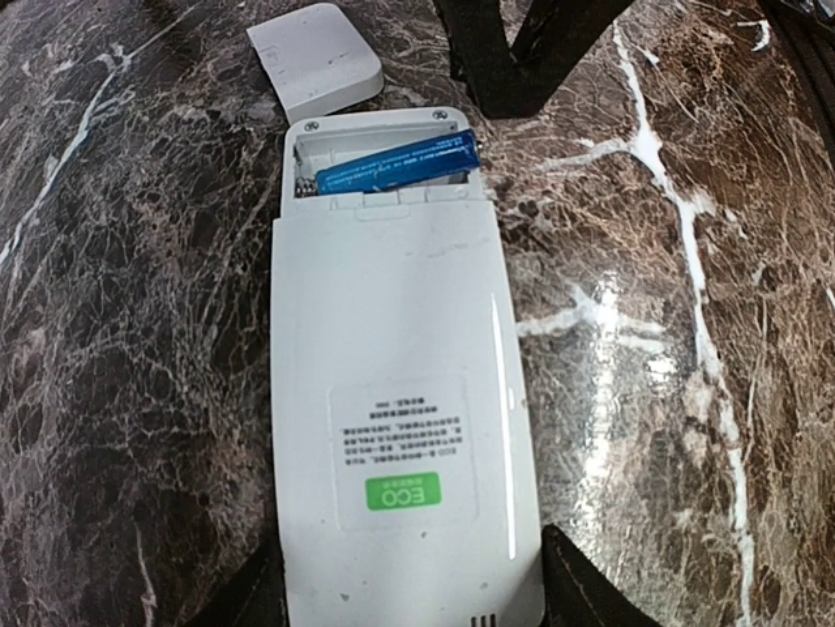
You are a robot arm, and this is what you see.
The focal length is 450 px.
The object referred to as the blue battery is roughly four centimetres long.
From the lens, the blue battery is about ten centimetres away.
